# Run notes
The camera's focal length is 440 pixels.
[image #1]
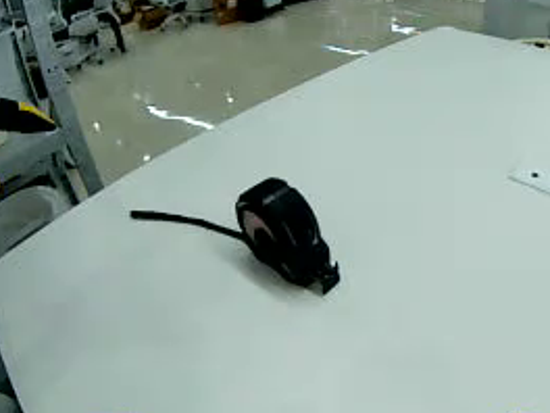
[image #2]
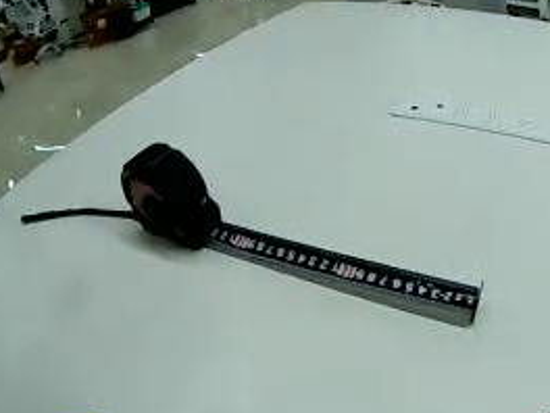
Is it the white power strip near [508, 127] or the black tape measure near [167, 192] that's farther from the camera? white power strip
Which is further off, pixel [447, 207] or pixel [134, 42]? pixel [134, 42]
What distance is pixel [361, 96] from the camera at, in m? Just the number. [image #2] 0.586
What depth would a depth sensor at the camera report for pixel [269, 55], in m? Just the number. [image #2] 0.782
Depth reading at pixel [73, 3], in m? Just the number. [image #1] 5.115
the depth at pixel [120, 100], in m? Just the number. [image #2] 2.924
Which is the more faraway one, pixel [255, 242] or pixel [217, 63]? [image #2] pixel [217, 63]
